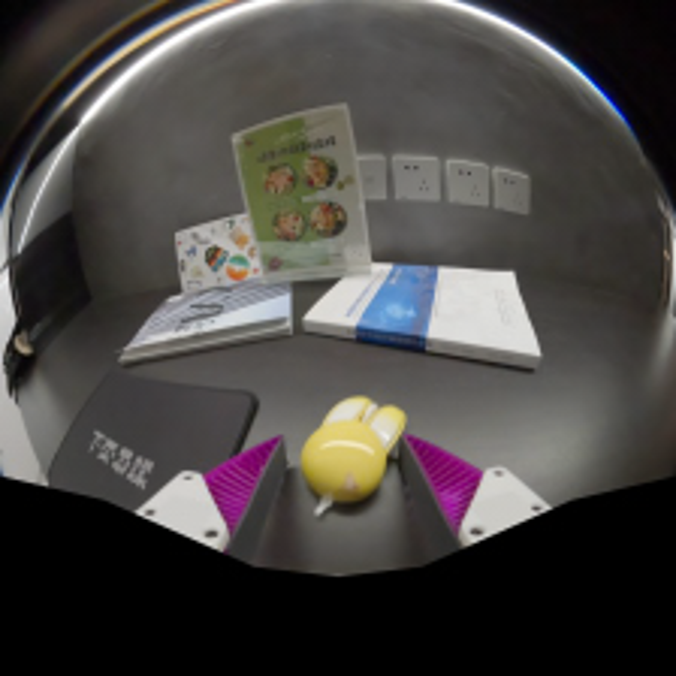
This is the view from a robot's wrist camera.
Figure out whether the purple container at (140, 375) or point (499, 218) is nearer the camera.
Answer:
purple container not visible
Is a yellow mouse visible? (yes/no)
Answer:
yes
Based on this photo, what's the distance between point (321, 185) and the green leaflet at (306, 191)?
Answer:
around 1.1 in
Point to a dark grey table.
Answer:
(303, 381)
